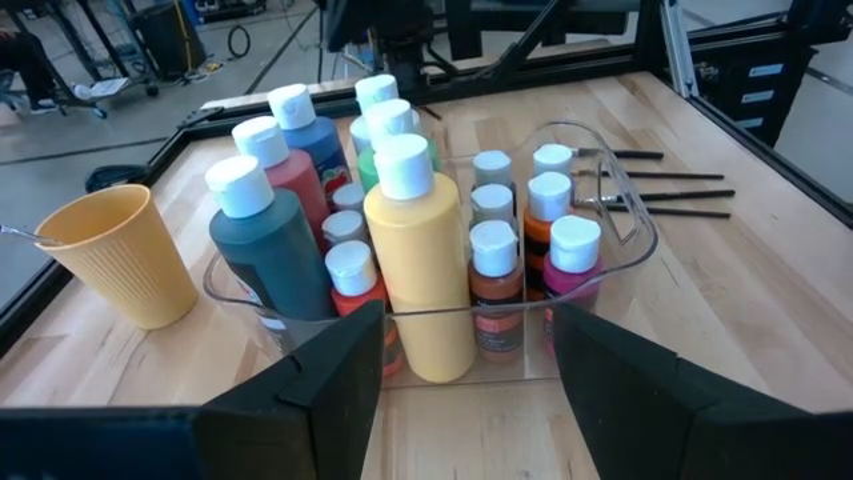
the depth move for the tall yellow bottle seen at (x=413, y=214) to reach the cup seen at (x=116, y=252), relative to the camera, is farther
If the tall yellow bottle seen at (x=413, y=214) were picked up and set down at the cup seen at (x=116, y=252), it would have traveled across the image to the left.
